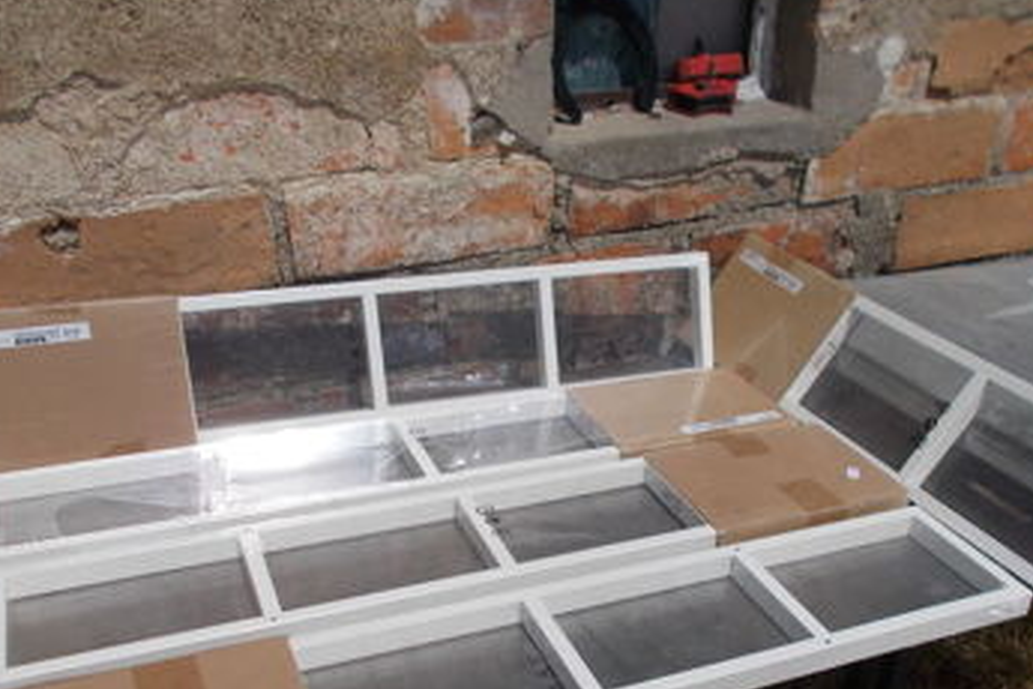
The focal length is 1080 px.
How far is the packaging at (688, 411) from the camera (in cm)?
153.2
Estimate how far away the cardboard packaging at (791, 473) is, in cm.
135.1
